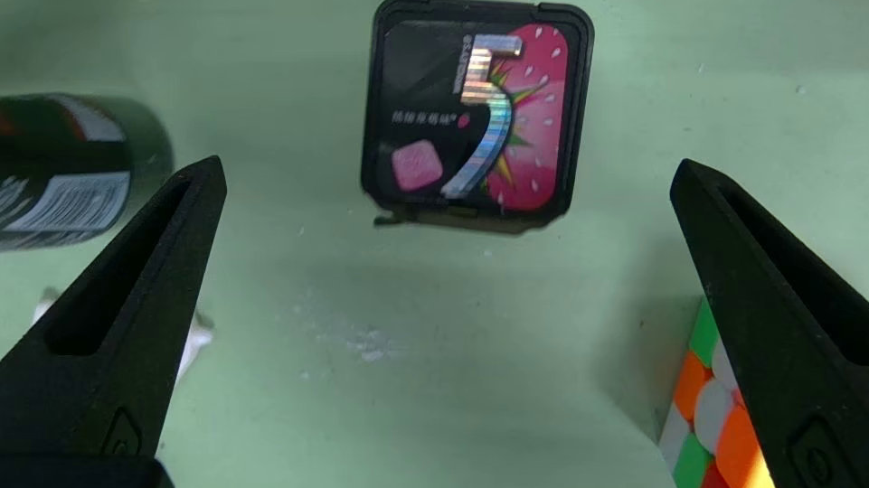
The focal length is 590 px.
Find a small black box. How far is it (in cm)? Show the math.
Location: (477, 110)
Endpoints: (467, 229), (484, 1)
Apparent span = sqrt((484 - 467)^2 + (229 - 1)^2) = 229 px
Real span ≈ 4.3 cm
Distance from the camera = focal length * real span / apparent span = 590 * 4.3 / 229 = 11.1 cm
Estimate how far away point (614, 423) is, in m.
0.197
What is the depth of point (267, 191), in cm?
20.7
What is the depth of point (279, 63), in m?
0.200
